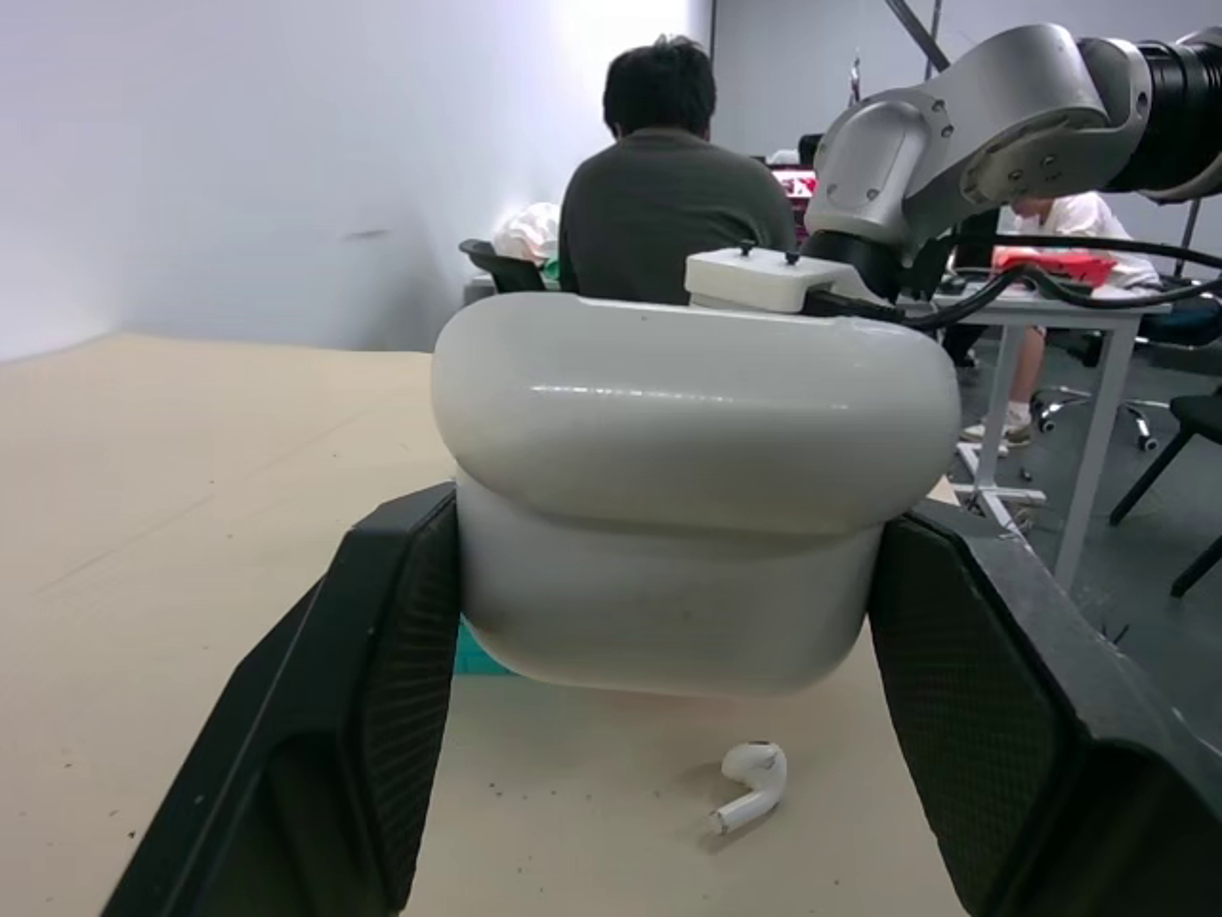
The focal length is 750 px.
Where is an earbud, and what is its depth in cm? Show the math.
Pixel: (757, 763)
Endpoints: (743, 825), (760, 742)
Apparent size = sqrt((760 - 743)^2 + (825 - 742)^2) = 85 px
Actual size: about 2.5 cm
Depth = focal length * actual size / apparent size = 750 * 2.5 / 85 = 22.1 cm
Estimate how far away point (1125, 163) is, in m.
0.29
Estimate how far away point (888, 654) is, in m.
0.09
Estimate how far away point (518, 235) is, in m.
1.55
